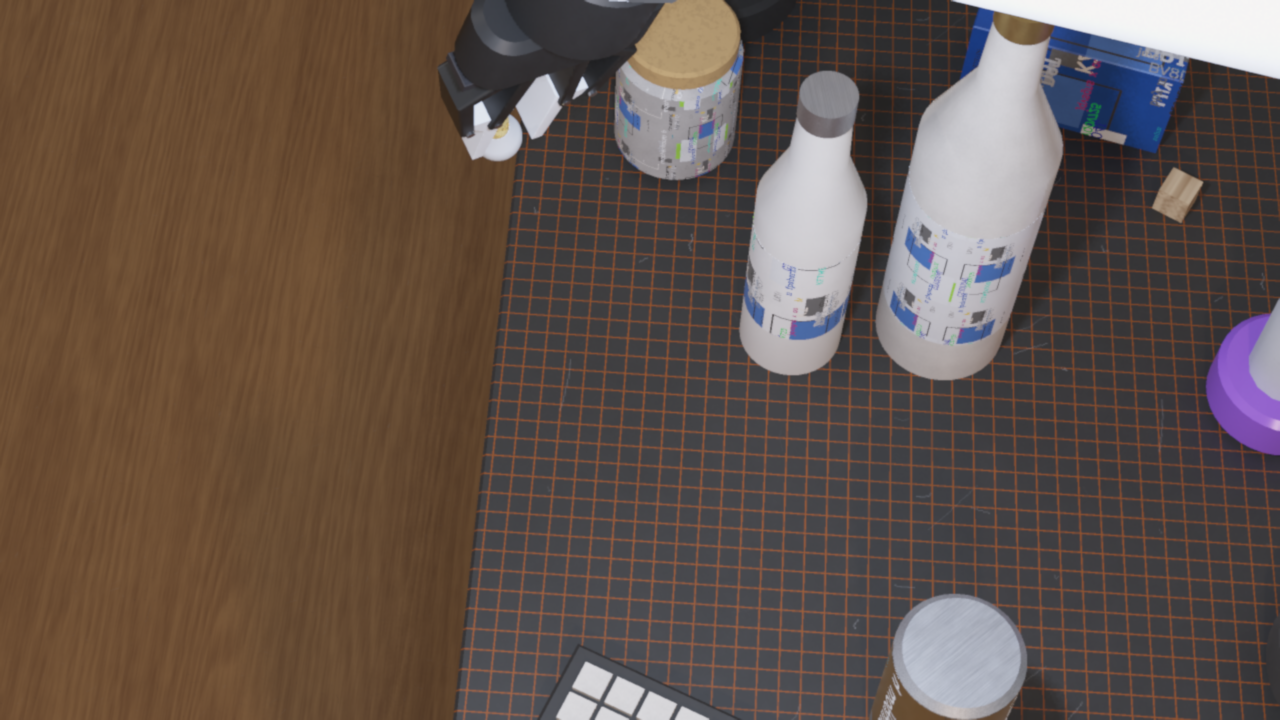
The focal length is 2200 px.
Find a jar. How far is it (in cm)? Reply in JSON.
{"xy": [681, 91], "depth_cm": 128.6}
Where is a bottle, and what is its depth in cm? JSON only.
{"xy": [971, 208], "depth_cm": 114.5}
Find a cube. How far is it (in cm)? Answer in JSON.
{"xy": [1177, 195], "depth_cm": 134.3}
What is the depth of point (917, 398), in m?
1.289
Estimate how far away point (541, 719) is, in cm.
116.7
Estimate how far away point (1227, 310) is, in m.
1.326
